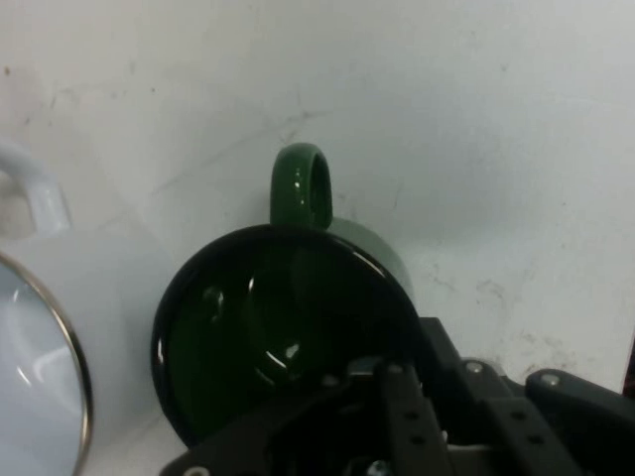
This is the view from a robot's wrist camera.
Operator: Which is farther out, the white mug near (x=46, y=328) or the spot at pixel (x=601, y=201)?
Robot: the white mug near (x=46, y=328)
Operator: the depth at the spot at pixel (x=164, y=100)? Round it.
Robot: 11 inches
Operator: Distance of the white mug near (x=46, y=328) relative to the spot at pixel (x=77, y=147)? Round it.
Robot: 4 inches
Operator: If I'm looking through this camera, how far away is the spot at pixel (x=58, y=307)? Round it.
Robot: 8 inches
Operator: Work out how far the spot at pixel (x=430, y=84) is from the camera's viewpoint. Round it.
Robot: 10 inches
Operator: Compute the norm of the vector from the spot at pixel (x=50, y=330) to the spot at pixel (x=58, y=307). Round it.
Robot: 4 inches
Operator: Tell me the distance between the camera and the spot at pixel (x=77, y=147). Round it.
Robot: 11 inches
Operator: distance from camera to the spot at pixel (x=50, y=330)? Round it.
Robot: 12 inches
